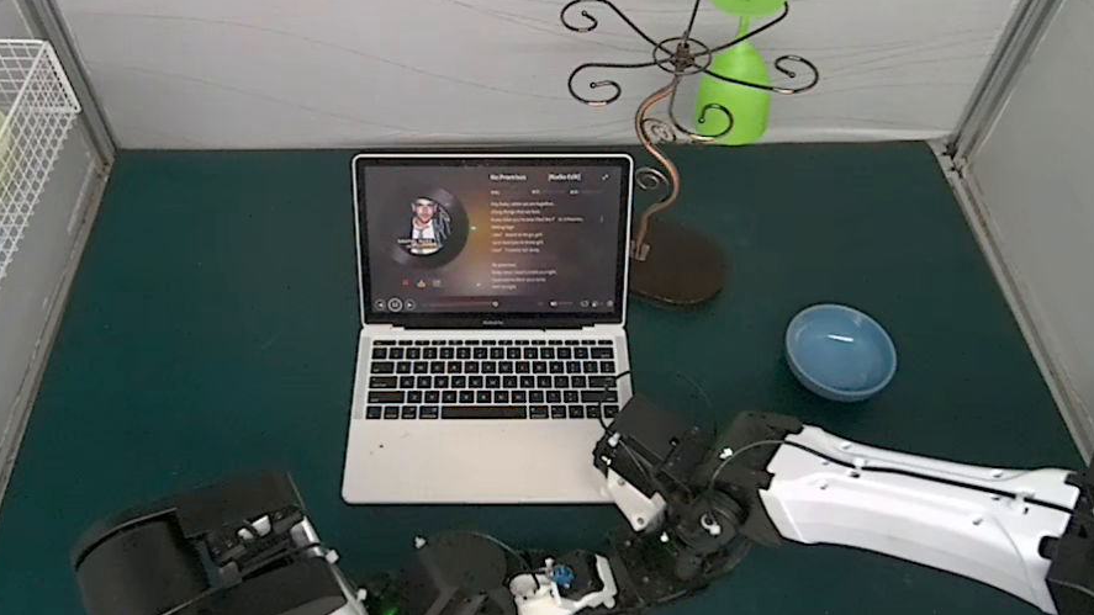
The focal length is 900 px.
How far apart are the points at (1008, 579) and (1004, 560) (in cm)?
1.6
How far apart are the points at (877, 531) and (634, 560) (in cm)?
25.4
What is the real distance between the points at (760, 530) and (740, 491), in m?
0.04
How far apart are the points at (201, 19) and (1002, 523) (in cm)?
98.8
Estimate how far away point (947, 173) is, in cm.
123.8
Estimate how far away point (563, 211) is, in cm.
99.9
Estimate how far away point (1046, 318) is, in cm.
111.9
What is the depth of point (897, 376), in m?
0.97
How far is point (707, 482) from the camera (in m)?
0.62
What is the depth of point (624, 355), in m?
1.02
